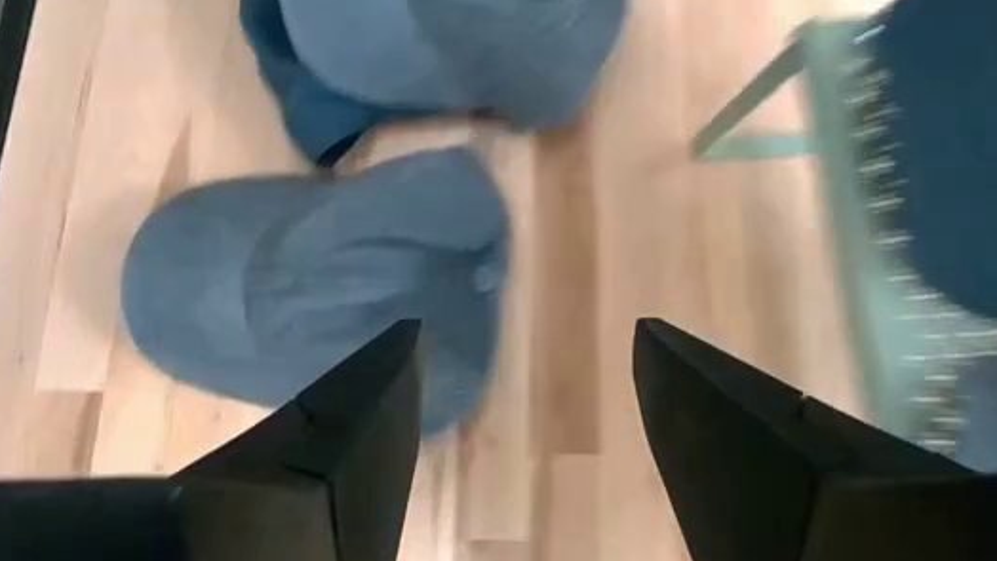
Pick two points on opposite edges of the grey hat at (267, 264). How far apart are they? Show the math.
True size: about 21.9 cm
Edges: (131, 244), (496, 298)
Size in pixels = sqrt((496 - 131)^2 + (298 - 244)^2) = 369 px
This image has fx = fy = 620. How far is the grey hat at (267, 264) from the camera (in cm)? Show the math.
Distance = focal length * true size / size in pixels = 620 * 21.9 / 369 = 36.8 cm
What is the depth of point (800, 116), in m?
0.43
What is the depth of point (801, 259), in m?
0.41
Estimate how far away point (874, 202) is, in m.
0.25
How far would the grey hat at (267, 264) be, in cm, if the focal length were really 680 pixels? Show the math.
Distance = focal length * true size / size in pixels = 680 * 21.9 / 369 = 40.4 cm
